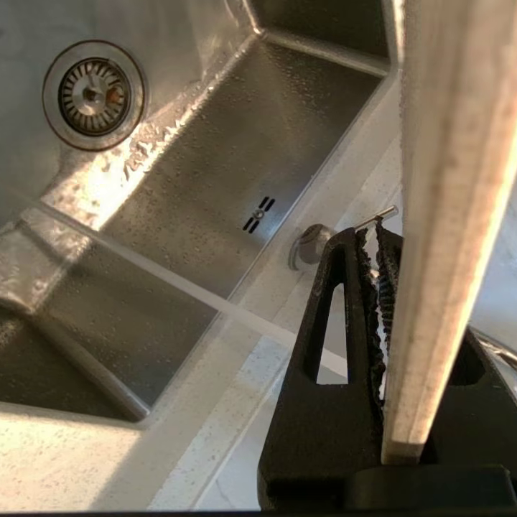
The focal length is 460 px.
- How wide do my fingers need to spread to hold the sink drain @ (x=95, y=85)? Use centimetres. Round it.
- About 11 centimetres.
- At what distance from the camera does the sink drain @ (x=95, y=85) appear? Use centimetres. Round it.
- About 49 centimetres.
